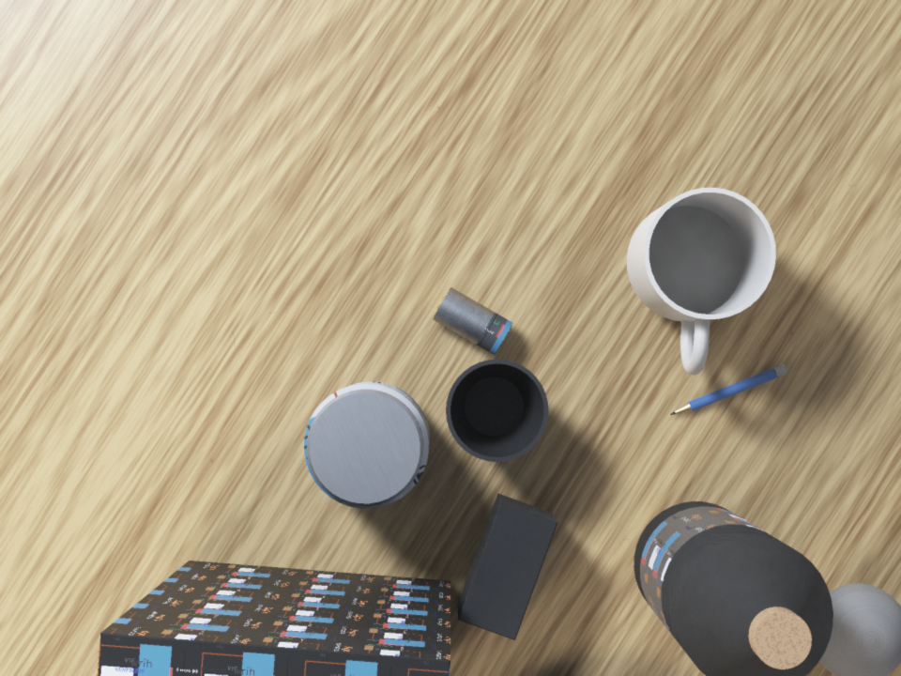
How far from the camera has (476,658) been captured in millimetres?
1194

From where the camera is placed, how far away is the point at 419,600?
3.577 ft

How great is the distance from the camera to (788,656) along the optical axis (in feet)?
2.90

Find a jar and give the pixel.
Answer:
(367, 445)

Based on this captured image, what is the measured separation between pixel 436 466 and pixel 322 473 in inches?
4.91

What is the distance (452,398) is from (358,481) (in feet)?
0.28

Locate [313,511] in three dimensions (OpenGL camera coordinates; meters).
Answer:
(-0.096, -0.122, -1.194)

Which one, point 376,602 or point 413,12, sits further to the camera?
point 413,12

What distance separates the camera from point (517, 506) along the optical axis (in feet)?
3.74

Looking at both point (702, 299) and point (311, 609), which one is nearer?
point (311, 609)

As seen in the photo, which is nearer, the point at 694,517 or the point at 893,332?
the point at 694,517

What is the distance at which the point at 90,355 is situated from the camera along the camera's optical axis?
1195mm

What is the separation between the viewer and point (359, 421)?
1093 millimetres

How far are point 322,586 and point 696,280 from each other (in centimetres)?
33.6

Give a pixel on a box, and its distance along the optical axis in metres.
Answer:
(282, 624), 0.959 metres

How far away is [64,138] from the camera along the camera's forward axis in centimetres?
119.6

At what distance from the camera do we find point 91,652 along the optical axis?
3.917 feet

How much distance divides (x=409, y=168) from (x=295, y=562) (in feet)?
0.95

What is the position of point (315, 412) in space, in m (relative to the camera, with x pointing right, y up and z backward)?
(-0.088, -0.049, -1.112)
